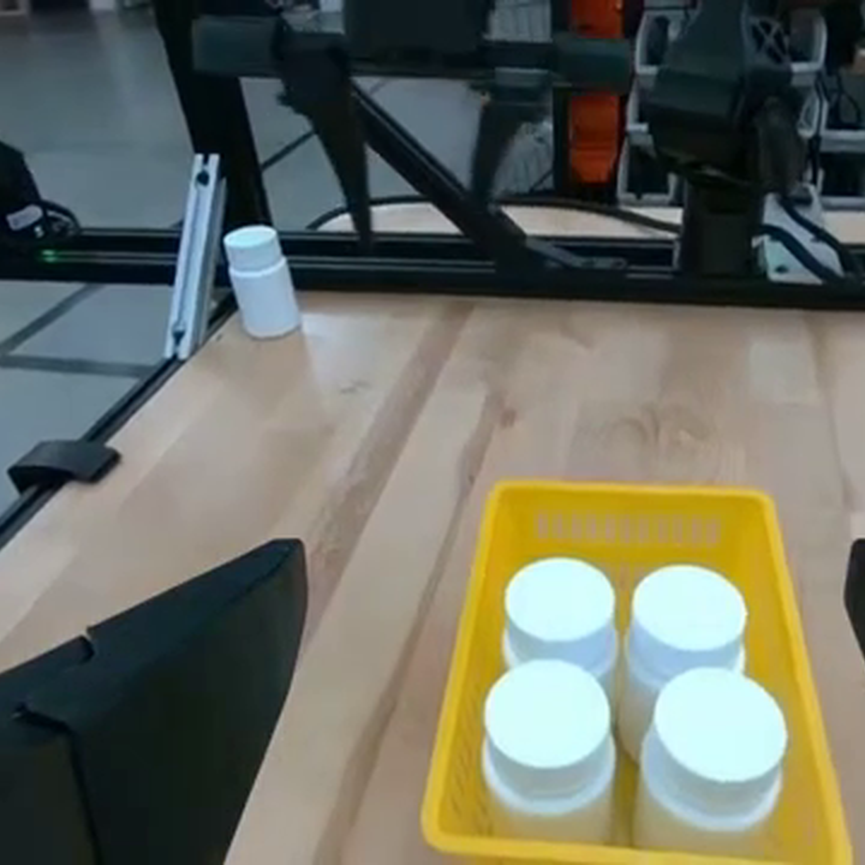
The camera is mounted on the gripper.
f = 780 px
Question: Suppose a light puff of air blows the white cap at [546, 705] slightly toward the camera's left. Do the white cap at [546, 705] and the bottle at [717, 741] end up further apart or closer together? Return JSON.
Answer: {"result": "further apart"}

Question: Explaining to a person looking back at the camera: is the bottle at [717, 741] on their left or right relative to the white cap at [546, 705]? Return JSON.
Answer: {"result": "left"}

